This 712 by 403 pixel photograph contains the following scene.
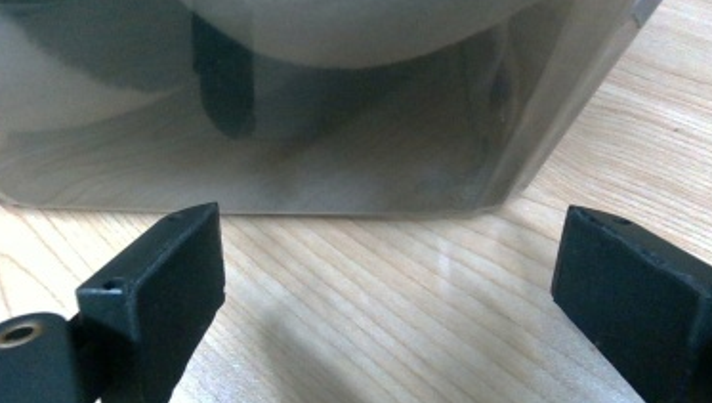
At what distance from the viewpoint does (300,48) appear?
64 millimetres

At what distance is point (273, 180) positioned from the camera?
0.322ft

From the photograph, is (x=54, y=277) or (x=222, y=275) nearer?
(x=222, y=275)

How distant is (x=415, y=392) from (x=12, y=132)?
10.8 centimetres

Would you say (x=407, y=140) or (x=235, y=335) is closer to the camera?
(x=407, y=140)

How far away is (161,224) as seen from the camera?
8.1 cm

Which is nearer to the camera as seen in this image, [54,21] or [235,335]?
[54,21]

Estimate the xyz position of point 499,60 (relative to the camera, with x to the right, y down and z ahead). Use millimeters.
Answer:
(22, -22, 65)

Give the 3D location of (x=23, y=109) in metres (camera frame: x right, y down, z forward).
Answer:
(-0.063, -0.018, 0.077)

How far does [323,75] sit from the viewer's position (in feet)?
0.224

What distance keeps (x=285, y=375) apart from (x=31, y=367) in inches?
2.59

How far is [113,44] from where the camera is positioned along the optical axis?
0.064 meters

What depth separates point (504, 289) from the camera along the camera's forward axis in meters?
0.118

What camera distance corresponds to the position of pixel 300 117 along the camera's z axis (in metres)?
0.078

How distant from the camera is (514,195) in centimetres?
12.6

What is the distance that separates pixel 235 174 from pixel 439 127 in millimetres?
48

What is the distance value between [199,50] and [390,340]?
0.084m

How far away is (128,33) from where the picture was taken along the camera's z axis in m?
0.062

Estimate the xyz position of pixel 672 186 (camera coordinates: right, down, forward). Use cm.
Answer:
(10.1, -0.5, 13.4)

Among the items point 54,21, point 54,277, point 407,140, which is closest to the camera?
point 54,21

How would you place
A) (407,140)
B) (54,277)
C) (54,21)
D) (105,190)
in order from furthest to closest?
(54,277) > (105,190) > (407,140) > (54,21)

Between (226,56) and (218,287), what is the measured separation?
0.048 meters

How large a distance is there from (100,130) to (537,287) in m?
0.115
